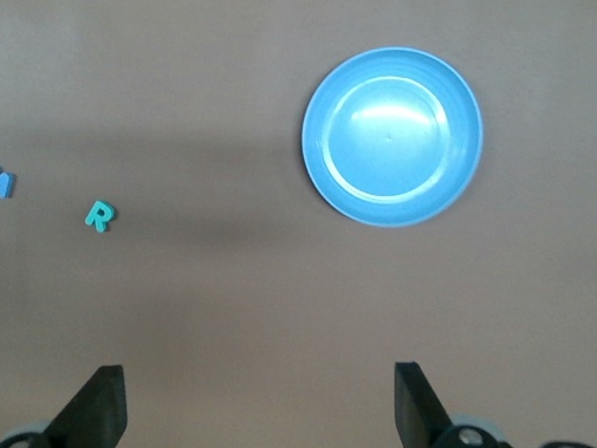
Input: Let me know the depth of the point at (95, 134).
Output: 53.7 cm
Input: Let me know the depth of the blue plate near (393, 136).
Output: 52.1 cm
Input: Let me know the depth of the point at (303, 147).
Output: 50.8 cm
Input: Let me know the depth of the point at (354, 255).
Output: 56.0 cm
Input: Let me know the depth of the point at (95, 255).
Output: 57.2 cm
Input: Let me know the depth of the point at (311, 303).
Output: 57.6 cm
